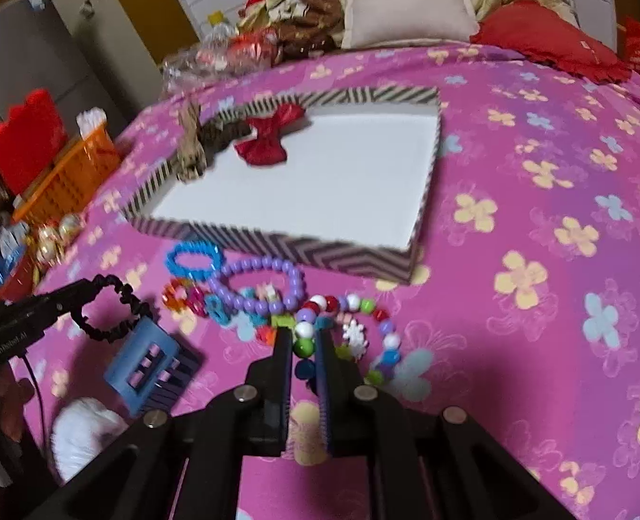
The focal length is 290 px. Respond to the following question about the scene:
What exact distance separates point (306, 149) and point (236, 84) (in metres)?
0.515

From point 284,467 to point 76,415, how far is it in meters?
0.149

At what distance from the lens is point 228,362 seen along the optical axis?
7.20 inches

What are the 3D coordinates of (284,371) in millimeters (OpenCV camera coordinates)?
(-11, 35, 85)

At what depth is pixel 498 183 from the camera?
8.30 inches

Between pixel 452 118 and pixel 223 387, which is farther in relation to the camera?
pixel 452 118

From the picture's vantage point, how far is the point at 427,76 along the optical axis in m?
0.369

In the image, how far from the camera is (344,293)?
19.3 cm

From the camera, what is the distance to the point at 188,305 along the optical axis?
8.59 inches

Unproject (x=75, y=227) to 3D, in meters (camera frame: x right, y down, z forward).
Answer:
(-0.440, -0.061, 0.384)

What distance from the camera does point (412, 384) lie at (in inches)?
5.70

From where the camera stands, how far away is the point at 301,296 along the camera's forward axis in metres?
0.190

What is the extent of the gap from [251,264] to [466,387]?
0.175 meters

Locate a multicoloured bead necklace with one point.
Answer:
[350, 313]

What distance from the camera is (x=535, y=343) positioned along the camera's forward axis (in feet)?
0.434

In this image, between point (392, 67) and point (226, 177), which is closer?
point (226, 177)

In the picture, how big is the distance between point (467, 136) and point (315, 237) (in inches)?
8.46
